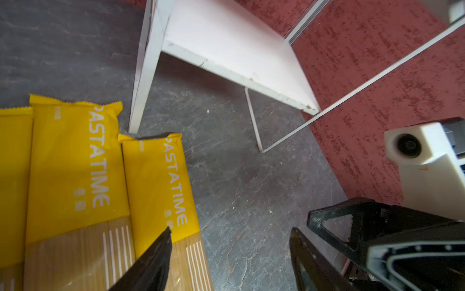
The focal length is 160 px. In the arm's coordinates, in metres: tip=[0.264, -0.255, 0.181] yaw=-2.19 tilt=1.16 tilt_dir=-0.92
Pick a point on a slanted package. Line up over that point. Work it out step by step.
Slanted package: at (80, 246)
Going straight down, the gripper lands at: (159, 252)
Offset right in the picture ≈ -0.081 m
Offset up in the picture ≈ 0.002 m
Picture right, in the arm's axes = (cos(yaw), sin(yaw)) = (cos(-2.19), sin(-2.19)) = (-0.580, -0.814)
Picture up, in the arm's axes = (-sin(yaw), cos(yaw)) = (0.814, -0.580)
Move = offset right * picture right + offset up * picture up = -0.081 * (-0.580, -0.814) + 0.002 * (0.814, -0.580) = (0.049, 0.065) m
Goal = tip + move = (0.264, -0.255) + (0.049, 0.065) = (0.313, -0.190) m
Length of the move = sqrt(0.049^2 + 0.065^2) = 0.081 m
Lined up before moving (within 0.02 m)? 0.081 >= 0.02, so no
